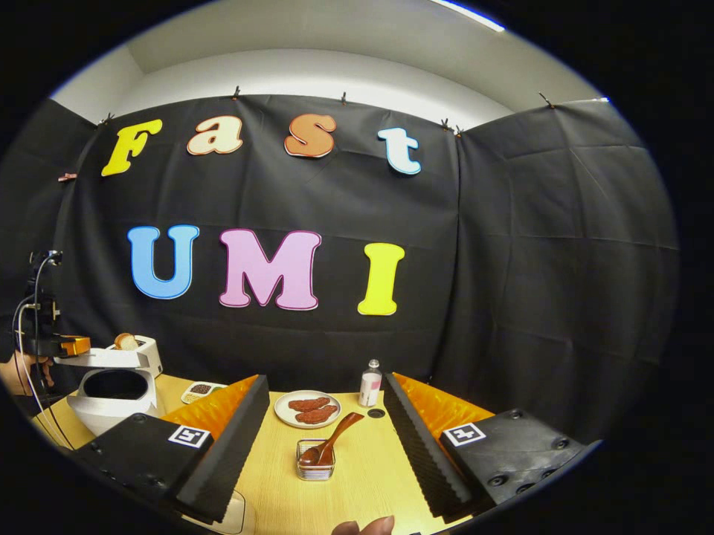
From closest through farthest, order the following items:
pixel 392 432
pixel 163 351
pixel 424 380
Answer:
1. pixel 392 432
2. pixel 163 351
3. pixel 424 380

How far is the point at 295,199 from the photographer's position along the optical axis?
794 millimetres

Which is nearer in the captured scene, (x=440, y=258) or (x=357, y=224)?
(x=357, y=224)

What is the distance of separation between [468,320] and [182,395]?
44.10 inches

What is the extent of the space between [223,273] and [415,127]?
114.6cm

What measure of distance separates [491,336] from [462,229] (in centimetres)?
53.8

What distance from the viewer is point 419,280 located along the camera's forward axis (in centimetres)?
94.0

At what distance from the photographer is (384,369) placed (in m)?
0.91

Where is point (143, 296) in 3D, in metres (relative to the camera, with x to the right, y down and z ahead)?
(-0.805, 0.120, 0.622)

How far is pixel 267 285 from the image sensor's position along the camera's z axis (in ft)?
2.55

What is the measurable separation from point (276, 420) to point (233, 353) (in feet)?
1.17

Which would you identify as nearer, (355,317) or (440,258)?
(355,317)

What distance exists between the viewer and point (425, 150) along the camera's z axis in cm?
96.8

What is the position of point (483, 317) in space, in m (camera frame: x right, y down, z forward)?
(0.516, 0.222, 0.845)

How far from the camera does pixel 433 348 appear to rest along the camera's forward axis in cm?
97.6

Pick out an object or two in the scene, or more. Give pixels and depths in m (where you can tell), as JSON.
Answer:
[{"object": "white rice cooker", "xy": [113, 397]}, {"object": "small bottle", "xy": [370, 386], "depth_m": 0.624}, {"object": "wire chopstick holder", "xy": [316, 461]}, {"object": "wooden spoon", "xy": [349, 422], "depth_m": 0.384}]

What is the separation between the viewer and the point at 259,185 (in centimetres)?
75.1

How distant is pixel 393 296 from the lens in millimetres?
911
